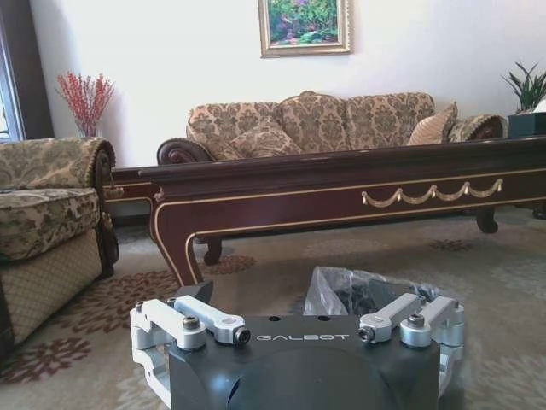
[request] how about point [443, 209], is it farther than 2 m from the camera
Format: JSON
[reply] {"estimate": false}
[request] What's the depth of point [424, 83] in this frame? I need it in meters. A rough figure will do. Format: JSON
[reply] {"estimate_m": 3.1}
[request] Quick one: depth of point [356, 295]? I need it in meters. A rough figure will do. Format: JSON
[reply] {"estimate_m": 0.6}
[request] Guess how far point [517, 51] is from the lens. I need it in meters. A rough figure will do. Format: JSON
[reply] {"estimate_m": 3.1}
[request] Next: point [222, 140] or point [2, 173], which is closer to the camera? Format: JSON
[reply] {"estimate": "point [2, 173]"}
[request] please estimate depth for point [363, 32]
I need it in meters. A rough figure will do. Format: JSON
[reply] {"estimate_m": 3.0}
[request] I'm wondering how far point [424, 83] is from point [356, 295]. I need it in meters. A rough figure will do. Format: JSON
[reply] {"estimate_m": 3.0}
[request] Between point [443, 209] and point [2, 173], what's the distance? I need it in meters. A rough figure will do. Format: JSON
[reply] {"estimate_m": 1.7}
